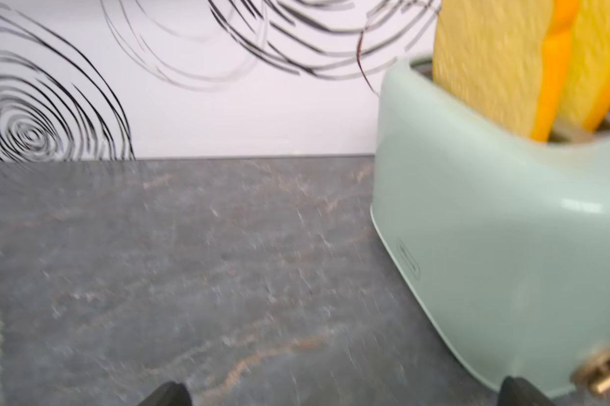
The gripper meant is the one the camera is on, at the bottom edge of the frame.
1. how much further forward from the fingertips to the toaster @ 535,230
About 7.2 centimetres.
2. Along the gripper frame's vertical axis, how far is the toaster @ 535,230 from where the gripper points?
1.0 centimetres up.
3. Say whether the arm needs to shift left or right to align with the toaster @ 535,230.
Right.
